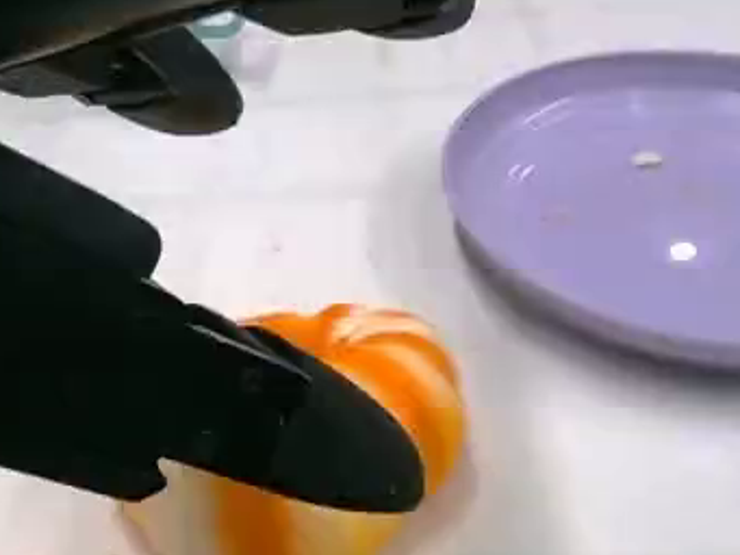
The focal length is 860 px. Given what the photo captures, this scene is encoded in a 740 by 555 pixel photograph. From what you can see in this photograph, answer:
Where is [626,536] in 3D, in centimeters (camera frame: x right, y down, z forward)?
(6.9, 7.0, 24.4)

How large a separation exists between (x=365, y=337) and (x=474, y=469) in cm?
5.4

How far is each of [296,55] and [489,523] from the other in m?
0.31

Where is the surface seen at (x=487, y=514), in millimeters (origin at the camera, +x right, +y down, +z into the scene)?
(32, 67, 250)

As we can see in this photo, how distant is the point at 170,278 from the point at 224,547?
0.482 ft

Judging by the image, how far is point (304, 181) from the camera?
38.2cm

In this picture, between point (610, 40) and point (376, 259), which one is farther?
point (610, 40)

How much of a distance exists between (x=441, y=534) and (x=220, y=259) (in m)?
0.15

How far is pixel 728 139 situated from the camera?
37.8cm

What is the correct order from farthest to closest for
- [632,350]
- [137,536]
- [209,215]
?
1. [209,215]
2. [632,350]
3. [137,536]

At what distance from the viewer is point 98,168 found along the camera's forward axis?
1.296 ft

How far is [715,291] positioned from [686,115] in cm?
11.3

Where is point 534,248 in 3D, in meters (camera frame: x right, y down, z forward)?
(0.062, -0.012, 0.332)

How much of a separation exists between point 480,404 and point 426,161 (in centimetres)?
14.5

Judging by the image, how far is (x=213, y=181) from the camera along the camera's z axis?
38.5 centimetres

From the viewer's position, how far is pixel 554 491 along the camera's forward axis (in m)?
0.26

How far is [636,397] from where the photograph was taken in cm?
28.0

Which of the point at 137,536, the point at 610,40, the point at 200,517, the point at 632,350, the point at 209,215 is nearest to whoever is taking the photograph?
the point at 200,517

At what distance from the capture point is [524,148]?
373 millimetres

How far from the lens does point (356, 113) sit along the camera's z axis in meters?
0.42

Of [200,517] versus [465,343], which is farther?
[465,343]

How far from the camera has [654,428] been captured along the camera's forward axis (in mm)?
271
